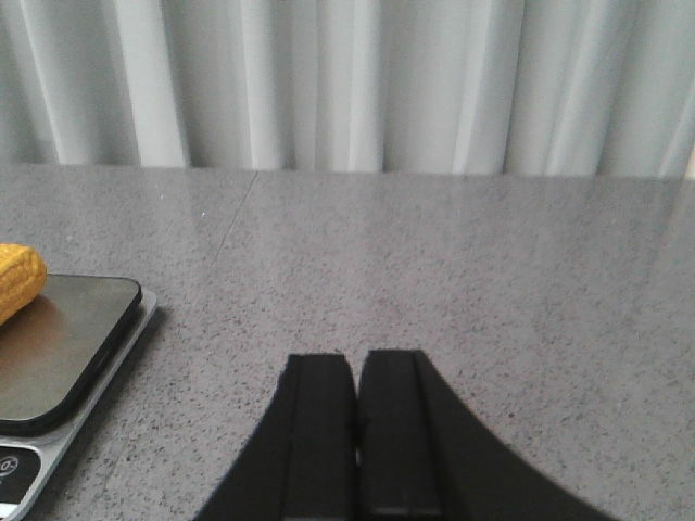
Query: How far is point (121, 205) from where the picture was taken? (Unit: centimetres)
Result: 60.7 cm from the camera.
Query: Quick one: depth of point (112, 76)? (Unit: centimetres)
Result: I'd estimate 68.4 cm.
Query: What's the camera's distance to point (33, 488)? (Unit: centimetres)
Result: I'd estimate 27.4 cm.
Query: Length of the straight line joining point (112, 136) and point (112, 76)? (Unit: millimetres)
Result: I'd say 81 mm.
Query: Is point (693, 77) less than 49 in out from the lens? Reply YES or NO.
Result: YES
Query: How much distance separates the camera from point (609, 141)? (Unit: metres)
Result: Around 0.693 m.
